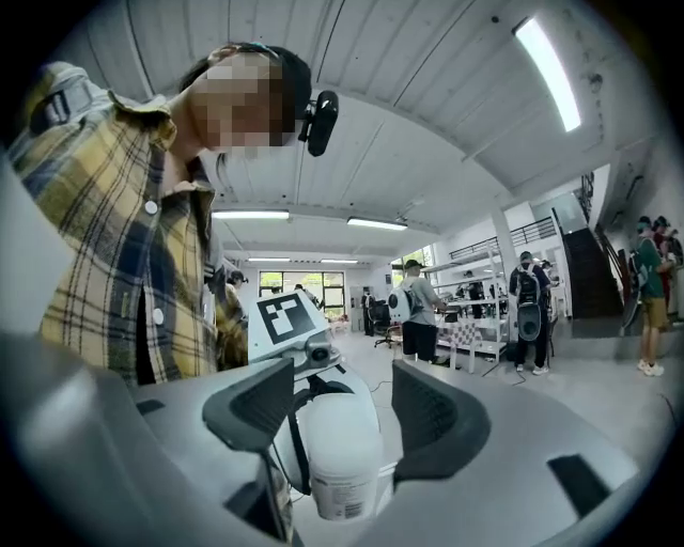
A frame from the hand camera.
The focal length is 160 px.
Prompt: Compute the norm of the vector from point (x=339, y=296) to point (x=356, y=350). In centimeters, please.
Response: 220.8 cm.

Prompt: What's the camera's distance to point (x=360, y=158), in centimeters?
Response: 170.2 cm.

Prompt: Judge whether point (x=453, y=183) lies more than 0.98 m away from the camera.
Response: Yes.

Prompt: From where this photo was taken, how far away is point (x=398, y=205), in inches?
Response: 107.6 in.

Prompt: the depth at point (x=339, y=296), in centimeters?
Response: 548.3 cm.

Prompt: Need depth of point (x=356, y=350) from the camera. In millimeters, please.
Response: 3628 mm.

